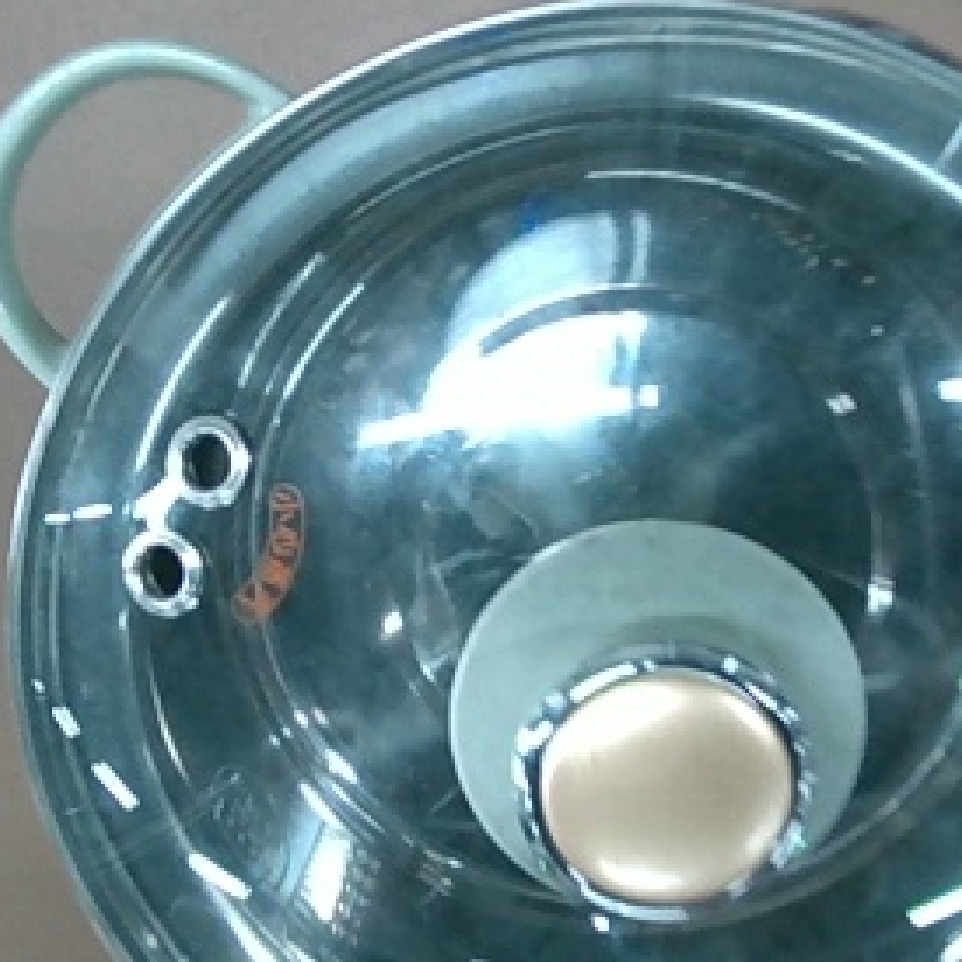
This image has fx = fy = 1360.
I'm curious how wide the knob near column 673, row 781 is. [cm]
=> 4.0
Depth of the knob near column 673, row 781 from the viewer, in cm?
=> 19.9
